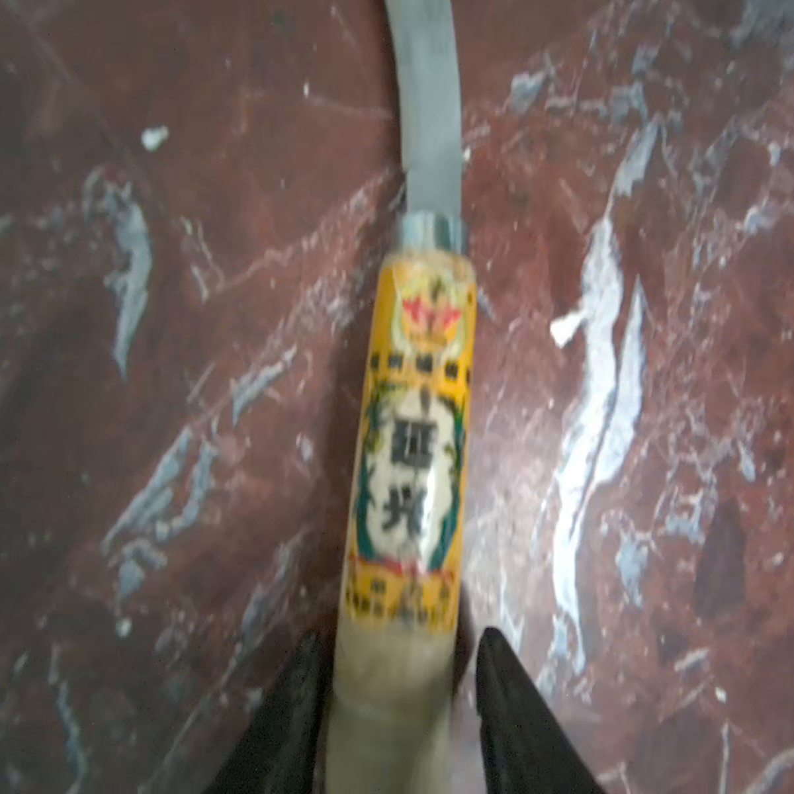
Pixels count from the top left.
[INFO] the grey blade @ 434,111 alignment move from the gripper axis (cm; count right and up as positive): (1, 10)
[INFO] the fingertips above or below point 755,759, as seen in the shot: above
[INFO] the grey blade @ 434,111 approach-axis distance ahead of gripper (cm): 6
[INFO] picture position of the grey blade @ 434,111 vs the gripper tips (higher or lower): higher
